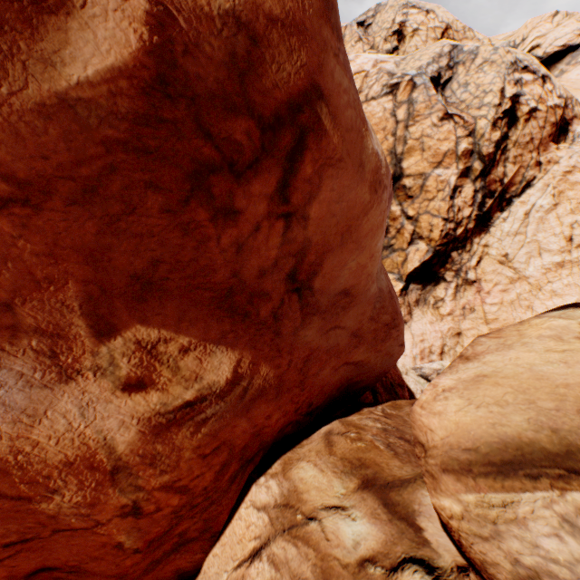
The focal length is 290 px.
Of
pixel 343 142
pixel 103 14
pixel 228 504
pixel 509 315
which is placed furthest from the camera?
pixel 509 315

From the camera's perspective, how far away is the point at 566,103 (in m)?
22.5

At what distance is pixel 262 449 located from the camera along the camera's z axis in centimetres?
622

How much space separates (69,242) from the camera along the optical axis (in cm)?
310

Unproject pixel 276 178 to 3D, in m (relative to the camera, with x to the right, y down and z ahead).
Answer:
(-0.17, -1.47, 3.83)

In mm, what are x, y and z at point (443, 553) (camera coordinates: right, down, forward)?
(1931, 3310, 3646)

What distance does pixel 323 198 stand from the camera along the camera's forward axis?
14.7 ft

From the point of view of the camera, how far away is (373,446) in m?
5.64

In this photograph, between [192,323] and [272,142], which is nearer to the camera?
[272,142]

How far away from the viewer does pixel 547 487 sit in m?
2.61

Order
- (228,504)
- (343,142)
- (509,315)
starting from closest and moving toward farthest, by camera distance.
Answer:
1. (343,142)
2. (228,504)
3. (509,315)

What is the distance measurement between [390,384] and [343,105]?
16661 mm

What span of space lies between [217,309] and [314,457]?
12.3ft

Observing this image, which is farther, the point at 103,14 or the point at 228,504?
the point at 228,504

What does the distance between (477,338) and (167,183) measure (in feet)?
16.3

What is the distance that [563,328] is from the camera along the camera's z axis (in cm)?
412

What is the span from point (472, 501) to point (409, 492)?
190 cm

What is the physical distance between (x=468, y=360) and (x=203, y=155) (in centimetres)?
449

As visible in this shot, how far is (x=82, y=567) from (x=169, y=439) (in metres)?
2.56

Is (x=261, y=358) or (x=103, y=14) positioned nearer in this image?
(x=103, y=14)

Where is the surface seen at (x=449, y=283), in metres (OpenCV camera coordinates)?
(13.17, -0.56, 24.02)

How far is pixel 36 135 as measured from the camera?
2.56 meters

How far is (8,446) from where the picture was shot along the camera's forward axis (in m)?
3.36
